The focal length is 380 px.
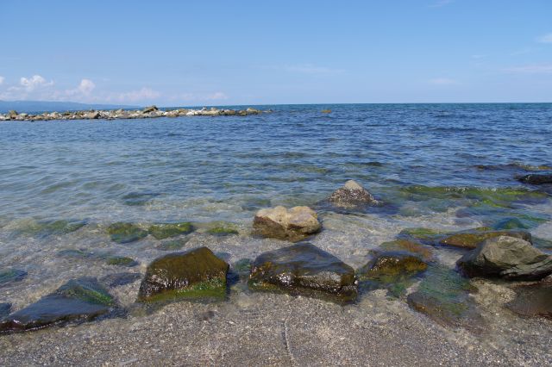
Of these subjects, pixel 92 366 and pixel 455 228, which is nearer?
pixel 92 366

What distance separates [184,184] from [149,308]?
769 centimetres

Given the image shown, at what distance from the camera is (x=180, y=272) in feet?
17.8

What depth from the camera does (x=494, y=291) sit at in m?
5.32

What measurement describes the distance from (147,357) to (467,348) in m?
3.41

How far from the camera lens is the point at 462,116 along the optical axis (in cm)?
4772

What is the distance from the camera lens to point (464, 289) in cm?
542

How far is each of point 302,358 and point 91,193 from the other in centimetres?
956

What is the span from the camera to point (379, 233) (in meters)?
7.79

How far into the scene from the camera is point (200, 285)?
5418 mm

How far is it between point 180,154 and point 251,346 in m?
16.4

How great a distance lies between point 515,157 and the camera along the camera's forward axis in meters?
17.2

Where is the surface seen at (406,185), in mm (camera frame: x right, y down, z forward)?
(4118, 68, 11844)

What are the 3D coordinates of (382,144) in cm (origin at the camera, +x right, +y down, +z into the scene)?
(626, -231, 2209)

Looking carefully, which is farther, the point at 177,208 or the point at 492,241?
the point at 177,208

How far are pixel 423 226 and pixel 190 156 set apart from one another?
1315 cm

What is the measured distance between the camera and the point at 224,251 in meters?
7.06

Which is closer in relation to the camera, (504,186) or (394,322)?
(394,322)

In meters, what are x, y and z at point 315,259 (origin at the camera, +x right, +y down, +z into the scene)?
(0.60, 1.17, 5.77)

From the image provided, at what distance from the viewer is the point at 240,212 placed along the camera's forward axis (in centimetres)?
936

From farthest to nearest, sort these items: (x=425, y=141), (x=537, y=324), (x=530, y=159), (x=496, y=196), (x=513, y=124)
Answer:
(x=513, y=124), (x=425, y=141), (x=530, y=159), (x=496, y=196), (x=537, y=324)

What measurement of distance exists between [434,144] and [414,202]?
13.0 metres

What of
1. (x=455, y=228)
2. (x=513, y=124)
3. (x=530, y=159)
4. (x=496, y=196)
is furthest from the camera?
(x=513, y=124)
